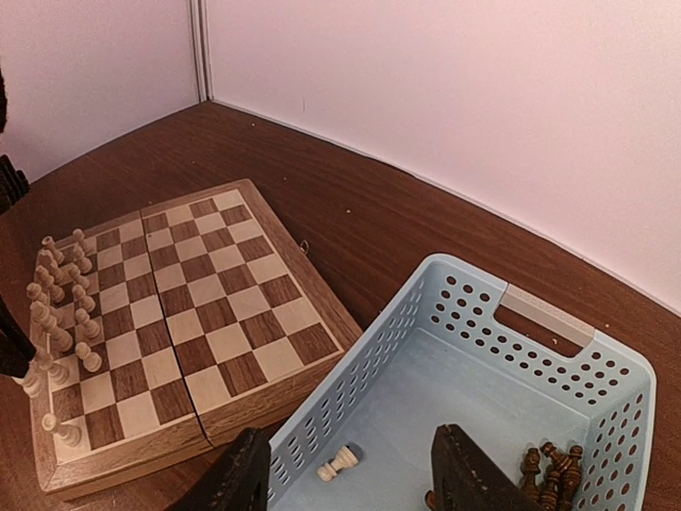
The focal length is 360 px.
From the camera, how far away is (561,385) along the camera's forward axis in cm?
25.2

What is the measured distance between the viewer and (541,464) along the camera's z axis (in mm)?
220

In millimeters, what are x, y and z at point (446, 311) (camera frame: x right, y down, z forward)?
(83, 48, 289)

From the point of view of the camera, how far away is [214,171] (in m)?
0.495

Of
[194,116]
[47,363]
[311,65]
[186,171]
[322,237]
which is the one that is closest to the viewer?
[47,363]

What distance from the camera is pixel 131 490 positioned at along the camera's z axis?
0.624ft

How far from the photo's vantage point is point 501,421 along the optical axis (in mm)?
251

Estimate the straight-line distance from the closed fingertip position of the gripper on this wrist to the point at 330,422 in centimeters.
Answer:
13.9

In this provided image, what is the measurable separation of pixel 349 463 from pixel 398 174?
1.335ft

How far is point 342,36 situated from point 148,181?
0.367 metres

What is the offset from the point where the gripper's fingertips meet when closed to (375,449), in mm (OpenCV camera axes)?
(19, 87, 142)

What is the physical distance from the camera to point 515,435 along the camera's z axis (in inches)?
9.46

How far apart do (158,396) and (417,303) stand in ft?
0.699

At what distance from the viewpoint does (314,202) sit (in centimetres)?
45.2

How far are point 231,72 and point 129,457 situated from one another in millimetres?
726

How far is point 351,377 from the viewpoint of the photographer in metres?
0.214

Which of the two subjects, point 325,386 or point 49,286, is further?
point 49,286

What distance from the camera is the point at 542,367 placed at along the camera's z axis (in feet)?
0.842

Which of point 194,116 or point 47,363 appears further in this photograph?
point 194,116

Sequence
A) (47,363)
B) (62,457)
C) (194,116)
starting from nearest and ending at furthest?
(62,457)
(47,363)
(194,116)

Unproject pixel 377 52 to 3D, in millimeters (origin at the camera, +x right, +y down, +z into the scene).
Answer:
(46, -294, 475)

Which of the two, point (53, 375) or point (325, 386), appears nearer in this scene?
point (325, 386)

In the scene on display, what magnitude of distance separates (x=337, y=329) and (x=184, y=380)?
0.127 m

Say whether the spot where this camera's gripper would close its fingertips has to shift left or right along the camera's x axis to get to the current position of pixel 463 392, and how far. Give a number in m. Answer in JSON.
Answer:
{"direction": "right", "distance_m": 0.094}

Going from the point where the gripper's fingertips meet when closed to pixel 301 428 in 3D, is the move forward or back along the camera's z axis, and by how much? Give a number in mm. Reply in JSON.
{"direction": "forward", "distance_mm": 85}

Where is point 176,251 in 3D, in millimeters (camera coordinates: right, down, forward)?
(-170, -1, 335)

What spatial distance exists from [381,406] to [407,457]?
0.045 metres
